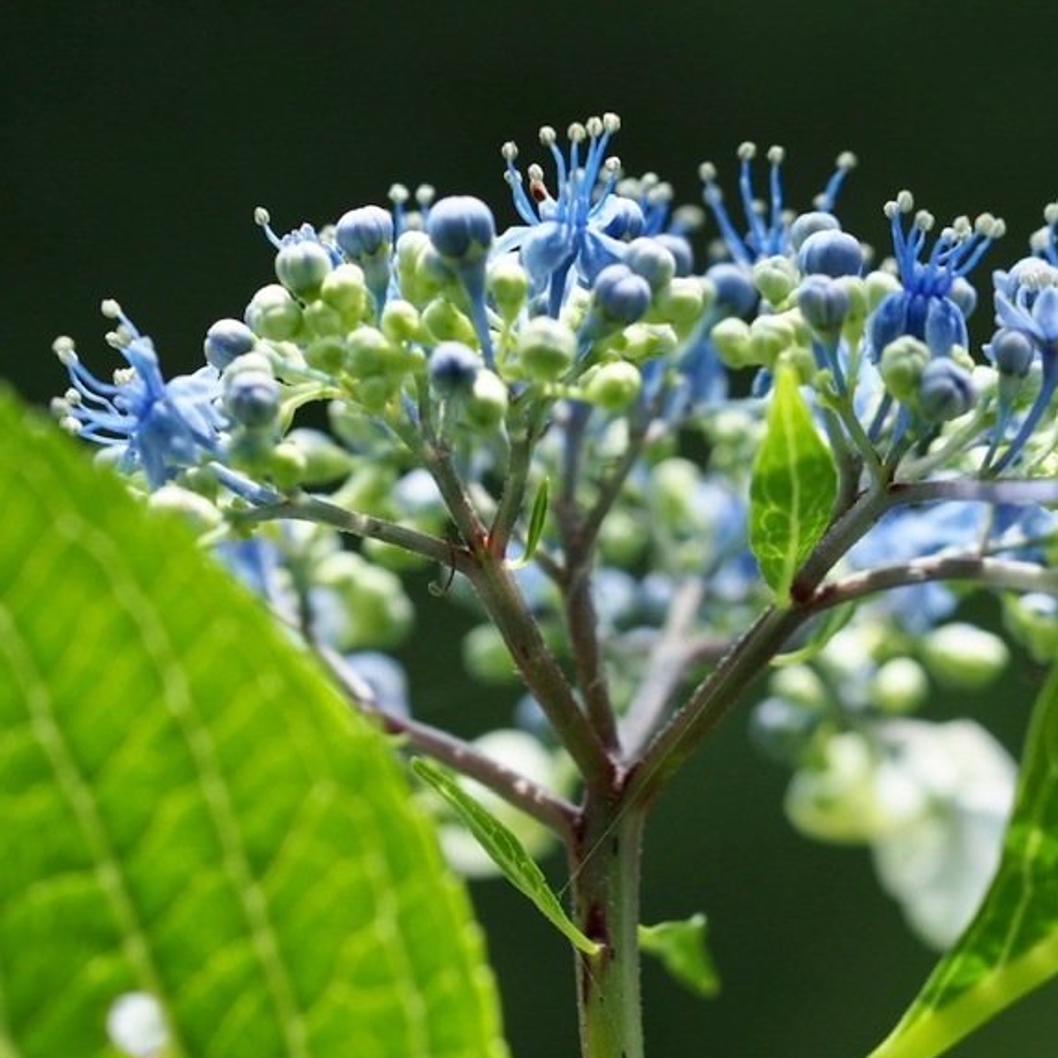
Looking at this photo, what's the depth of the pale blue flower at pixel (143, 408)?
around 19.4 cm
What depth would a depth sensor at the camera report for the green leaf at pixel (789, 486)?
around 17.2 cm
Depth of the point at (453, 401) minus depth of the point at (294, 833)?
around 4.5 cm
What depth would a depth sensor at the camera report for the point at (1010, 353)?
around 18.6 cm
the depth at the point at (298, 272)?
around 18.9 cm
